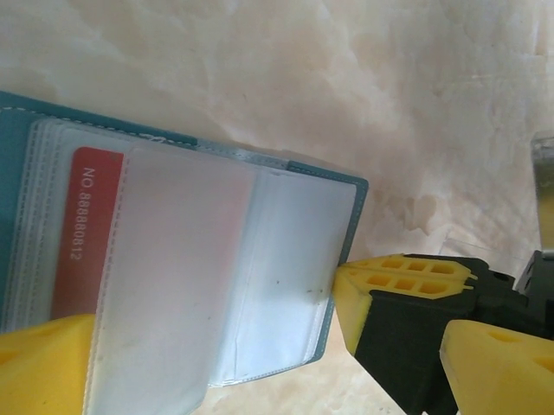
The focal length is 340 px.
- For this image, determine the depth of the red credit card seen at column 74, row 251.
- Roughly 0.100 m.
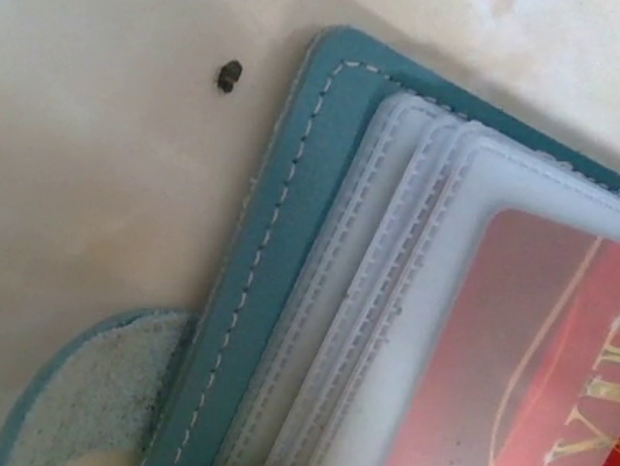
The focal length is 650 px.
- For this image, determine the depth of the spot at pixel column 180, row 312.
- Roughly 0.086 m.
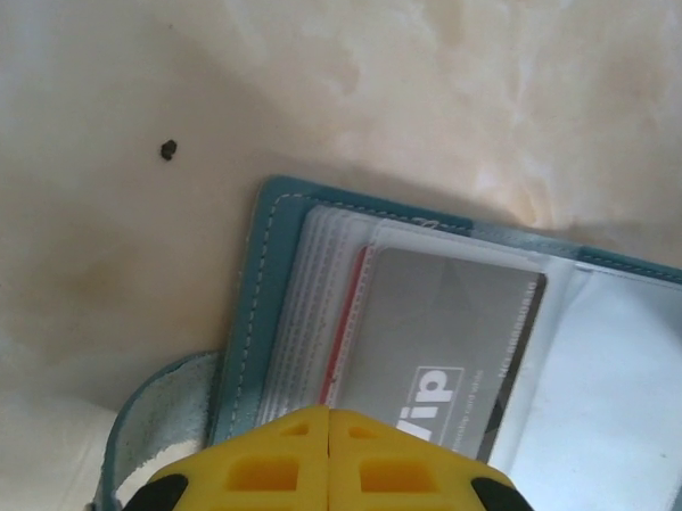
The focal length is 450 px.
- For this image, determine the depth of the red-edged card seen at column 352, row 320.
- Roughly 0.101 m.
